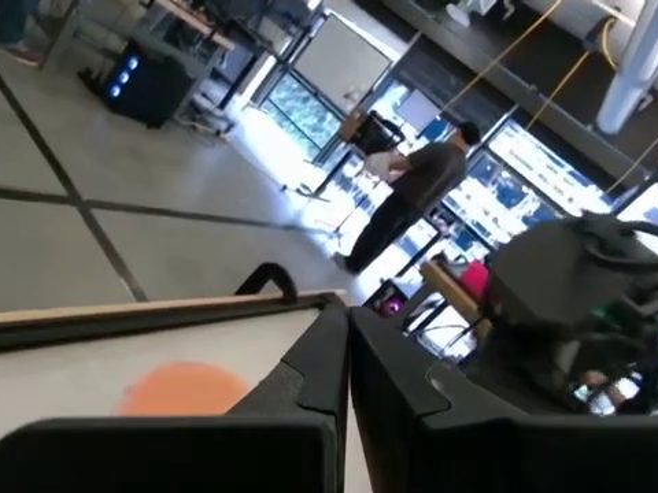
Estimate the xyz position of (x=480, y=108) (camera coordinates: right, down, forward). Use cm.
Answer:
(126.9, -116.0, 380.8)

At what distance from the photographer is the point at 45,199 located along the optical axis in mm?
1775

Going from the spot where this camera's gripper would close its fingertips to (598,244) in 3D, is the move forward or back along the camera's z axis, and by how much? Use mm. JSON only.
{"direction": "forward", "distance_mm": 165}

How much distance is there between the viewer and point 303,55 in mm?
4165

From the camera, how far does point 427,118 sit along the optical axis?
3909 mm

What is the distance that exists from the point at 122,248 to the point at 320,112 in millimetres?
2723

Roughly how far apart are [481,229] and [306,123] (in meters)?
1.851

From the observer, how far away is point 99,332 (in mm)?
430

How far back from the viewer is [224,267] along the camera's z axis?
2375 mm

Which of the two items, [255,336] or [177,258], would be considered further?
[177,258]

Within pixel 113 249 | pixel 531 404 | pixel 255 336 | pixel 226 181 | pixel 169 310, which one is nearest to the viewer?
pixel 531 404

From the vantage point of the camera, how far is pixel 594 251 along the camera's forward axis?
0.885ft

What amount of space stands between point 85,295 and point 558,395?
1.610 m

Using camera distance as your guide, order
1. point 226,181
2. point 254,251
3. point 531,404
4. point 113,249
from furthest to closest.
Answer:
point 226,181
point 254,251
point 113,249
point 531,404

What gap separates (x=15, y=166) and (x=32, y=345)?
182.9cm

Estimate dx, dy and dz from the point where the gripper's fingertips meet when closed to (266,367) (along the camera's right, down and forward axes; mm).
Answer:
(-91, 147, 497)

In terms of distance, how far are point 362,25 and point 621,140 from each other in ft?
7.784

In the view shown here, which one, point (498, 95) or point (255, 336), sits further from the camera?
point (498, 95)

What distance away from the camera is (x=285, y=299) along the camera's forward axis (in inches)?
29.55

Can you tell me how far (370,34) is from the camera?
4065mm

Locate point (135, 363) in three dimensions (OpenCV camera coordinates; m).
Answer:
(-0.200, 0.121, 0.444)

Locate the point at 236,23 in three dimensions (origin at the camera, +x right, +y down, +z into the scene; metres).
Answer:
(-0.725, -1.736, 3.424)

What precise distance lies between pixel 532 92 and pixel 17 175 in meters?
3.672

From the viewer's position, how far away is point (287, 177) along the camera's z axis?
4.249 meters

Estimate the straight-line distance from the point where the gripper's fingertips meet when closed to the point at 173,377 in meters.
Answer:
0.272

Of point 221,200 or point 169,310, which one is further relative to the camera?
point 221,200

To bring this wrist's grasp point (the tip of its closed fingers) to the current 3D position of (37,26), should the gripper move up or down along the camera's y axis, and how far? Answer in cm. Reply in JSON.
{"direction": "up", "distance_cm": 129.7}
